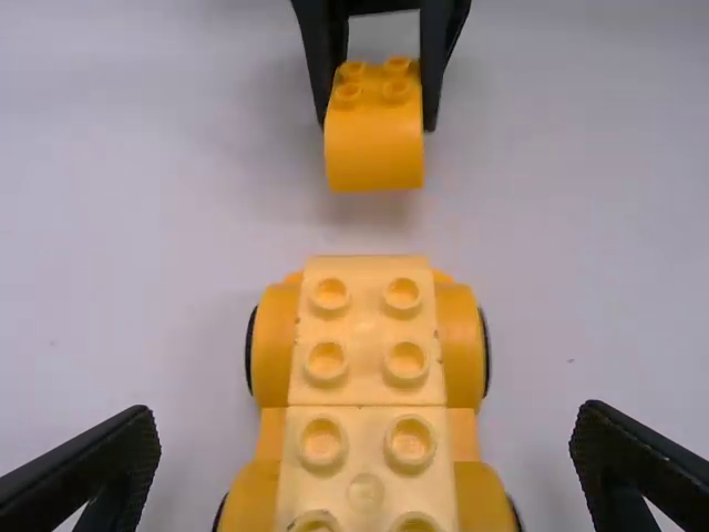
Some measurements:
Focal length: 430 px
<question>Confirm or deny: the yellow block located at [372, 119] is wider than 1 centimetre.</question>
<answer>Yes</answer>
